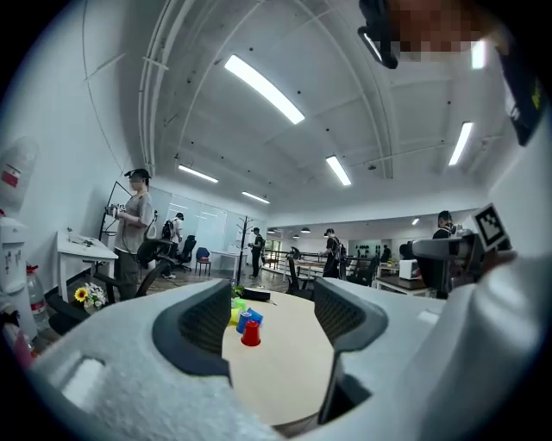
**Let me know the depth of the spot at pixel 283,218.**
about 5.57 metres

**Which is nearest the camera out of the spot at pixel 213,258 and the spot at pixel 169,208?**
the spot at pixel 169,208

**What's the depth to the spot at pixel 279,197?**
about 6.06 metres

